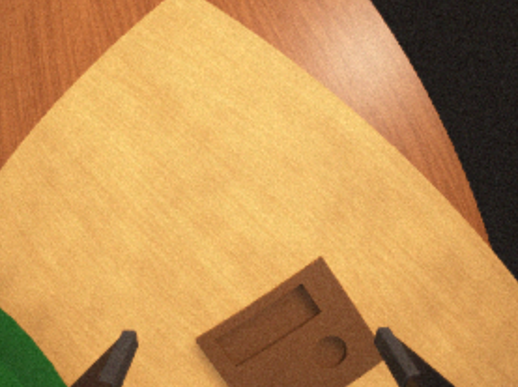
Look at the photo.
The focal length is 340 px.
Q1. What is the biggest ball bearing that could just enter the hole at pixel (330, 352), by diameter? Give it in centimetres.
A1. 2.4

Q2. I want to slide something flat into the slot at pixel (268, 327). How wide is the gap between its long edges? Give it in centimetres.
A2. 2.4

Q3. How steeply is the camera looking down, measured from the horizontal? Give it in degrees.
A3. 81

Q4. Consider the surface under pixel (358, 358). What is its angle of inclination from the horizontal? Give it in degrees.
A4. 0

